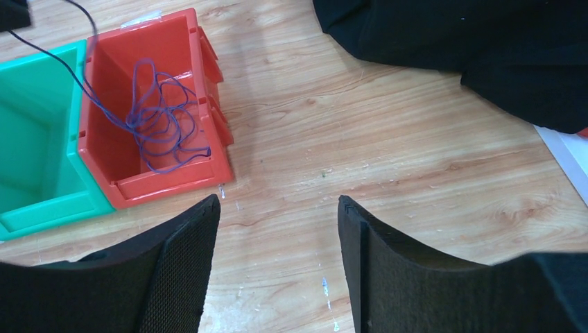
[request] Side of the red bin seen at (168,41) with respect to the end effector: left or right?
(A) right
(B) left
[reply] (B)
[request] How much more must the gripper move forward for its fingers to be level with the red bin seen at (168,41)?
(A) 47.7 cm
(B) 23.3 cm
(C) 97.3 cm
(D) 11.4 cm
[reply] (B)
[request] How far are the tips of the gripper jaws from the green bin seen at (66,199)?
(A) 40.6 cm
(B) 67.1 cm
(C) 14.9 cm
(D) 24.6 cm
[reply] (D)
